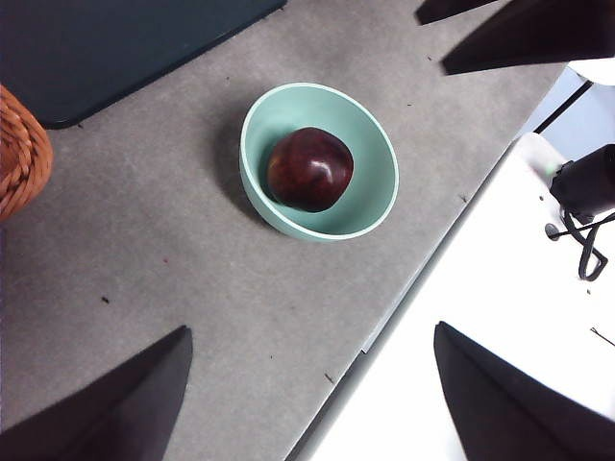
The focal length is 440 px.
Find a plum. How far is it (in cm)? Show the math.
Pixel: (309, 169)
Edge pixels: (272, 150), (345, 189)
Size in the image = sqrt((345 - 272)**2 + (189 - 150)**2) = 83 px
Physical size ~ 5.9 cm
Distance = focal length * physical size / size in the image = 440 * 5.9 / 83 = 31.3 cm
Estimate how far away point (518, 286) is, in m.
0.411
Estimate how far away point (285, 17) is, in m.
0.404
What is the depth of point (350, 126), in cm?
34.7
